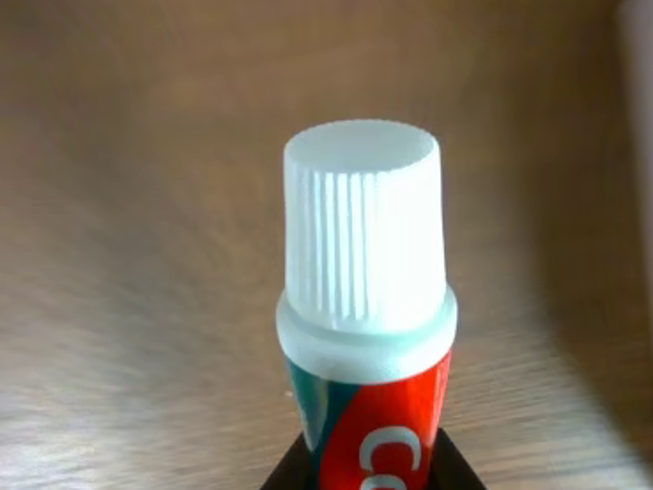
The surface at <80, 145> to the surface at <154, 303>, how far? 4.9 cm
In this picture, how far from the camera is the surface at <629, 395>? 18.5 cm
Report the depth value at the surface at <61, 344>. 18.1 cm
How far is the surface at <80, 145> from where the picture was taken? 16.0 cm
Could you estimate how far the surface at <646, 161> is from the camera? 15.7 cm
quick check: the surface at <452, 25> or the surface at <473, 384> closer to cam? the surface at <452, 25>
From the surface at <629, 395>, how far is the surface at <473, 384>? 5.5 cm
